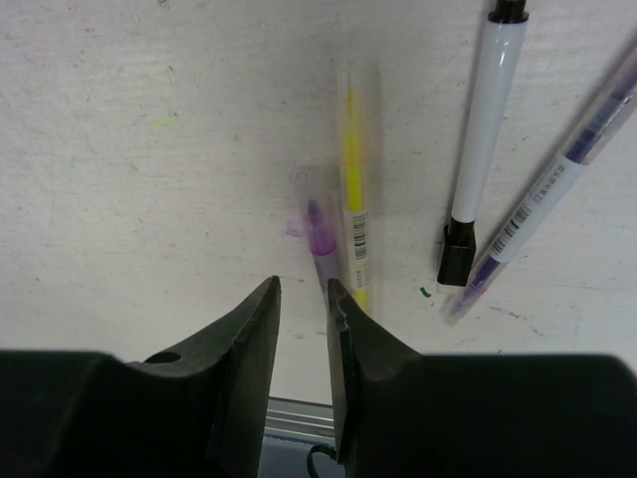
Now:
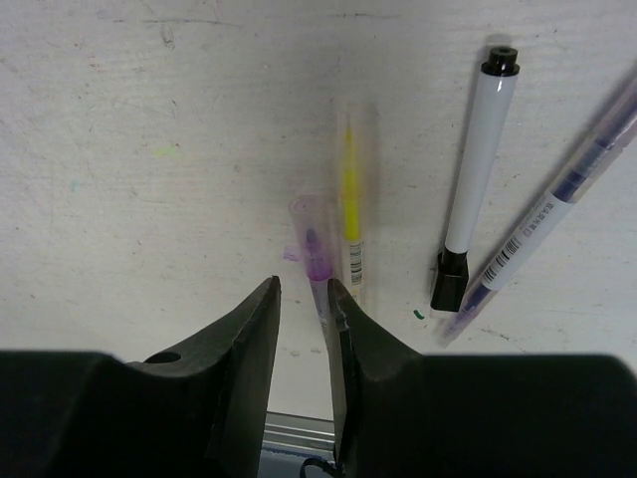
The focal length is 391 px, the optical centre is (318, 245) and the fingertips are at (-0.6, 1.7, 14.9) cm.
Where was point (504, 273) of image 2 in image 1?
[513, 244]
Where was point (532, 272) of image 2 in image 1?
[543, 244]
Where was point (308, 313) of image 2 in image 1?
[312, 292]
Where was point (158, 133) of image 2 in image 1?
[156, 103]
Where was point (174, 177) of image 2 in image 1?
[174, 149]
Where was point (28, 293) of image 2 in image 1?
[33, 276]
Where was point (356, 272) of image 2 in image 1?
[360, 245]
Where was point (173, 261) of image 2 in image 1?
[175, 239]
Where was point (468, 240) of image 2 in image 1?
[475, 208]
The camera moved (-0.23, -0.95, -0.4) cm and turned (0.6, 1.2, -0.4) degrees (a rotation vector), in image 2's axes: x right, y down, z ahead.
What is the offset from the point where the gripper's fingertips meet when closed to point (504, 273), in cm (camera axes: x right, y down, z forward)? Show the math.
Same point in image 1: (513, 244)
Lens distortion: small
With the camera's turn undone = (513, 244) rotated by (-0.6, -1.2, 0.4) degrees = (503, 249)
Disparity in y = 249 - 273 = -24 px
Pixels from centre = 249 - 245 = 4 px
Depth = (focal length * move down - pixels from centre * move ahead) / disparity = (391 * (-0.95) - 4 * (-0.4)) / (-24) = (-371.45 - (-1.6)) / (-24) = -369.85 / (-24) = 15.4 cm
Right of the camera = (x - centre x) * depth / focal length = (504 - 318) * 15.4 / 391 = 7.3 cm
Down from the camera = (y - centre y) * depth / focal length = (273 - 245) * 15.4 / 391 = 1.1 cm
From the fingertips = (right, down, depth) - fingertips = (7.3, 1.1, 15.4) - (-0.6, 1.7, 14.9) = (7.9, -0.6, 0.5) cm
If I closed now, would that point be between the fingertips? no
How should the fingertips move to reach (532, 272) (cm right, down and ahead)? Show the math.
Same point in image 1: (543, 244)
Lens distortion: small
With the camera's turn undone = (543, 244) rotated by (-0.6, -1.2, 0.4) degrees = (532, 250)
Disparity in y = 250 - 272 = -22 px
Pixels from centre = 250 - 245 = 5 px
Depth = (focal length * move down - pixels from centre * move ahead) / disparity = (391 * (-0.95) - 5 * (-0.4)) / (-22) = (-371.45 - (-2)) / (-22) = -369.45 / (-22) = 16.8 cm
Right of the camera = (x - centre x) * depth / focal length = (532 - 318) * 16.8 / 391 = 9.2 cm
Down from the camera = (y - centre y) * depth / focal length = (272 - 245) * 16.8 / 391 = 1.2 cm
From the fingertips = (right, down, depth) - fingertips = (9.2, 1.2, 16.8) - (-0.6, 1.7, 14.9) = (9.8, -0.5, 1.9) cm
If I closed now, would that point be between the fingertips? no
